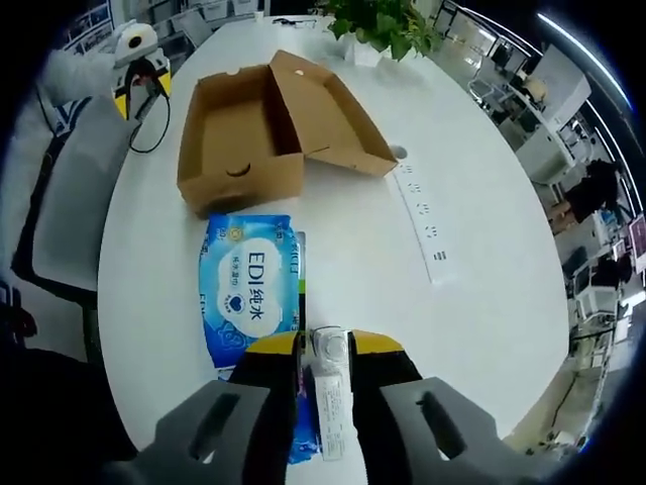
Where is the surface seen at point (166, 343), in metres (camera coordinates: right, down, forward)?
(-0.217, 0.143, 0.205)

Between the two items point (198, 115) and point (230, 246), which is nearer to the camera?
point (230, 246)

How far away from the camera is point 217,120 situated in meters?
0.349

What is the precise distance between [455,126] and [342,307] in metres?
0.576

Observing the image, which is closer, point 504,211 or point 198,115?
point 198,115

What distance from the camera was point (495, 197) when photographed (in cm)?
37.9

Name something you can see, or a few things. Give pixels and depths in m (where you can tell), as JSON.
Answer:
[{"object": "small white bottle", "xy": [328, 389], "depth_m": 0.167}, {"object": "white power strip", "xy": [422, 222], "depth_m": 0.320}, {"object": "soft blue wipes pack", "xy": [247, 288], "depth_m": 0.216}, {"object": "potted plant", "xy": [379, 22]}]

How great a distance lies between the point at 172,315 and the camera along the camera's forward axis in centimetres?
22.1

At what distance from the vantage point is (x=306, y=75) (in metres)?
0.372

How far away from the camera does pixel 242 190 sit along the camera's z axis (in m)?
0.247

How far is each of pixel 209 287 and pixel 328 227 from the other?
175mm

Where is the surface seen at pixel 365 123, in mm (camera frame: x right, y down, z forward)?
(75, -208, 340)

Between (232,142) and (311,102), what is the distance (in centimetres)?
15.7

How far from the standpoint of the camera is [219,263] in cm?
22.3

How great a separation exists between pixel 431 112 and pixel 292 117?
0.448 metres

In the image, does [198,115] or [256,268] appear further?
[198,115]

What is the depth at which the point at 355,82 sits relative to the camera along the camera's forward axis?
46.7 cm

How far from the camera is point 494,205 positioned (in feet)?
1.208
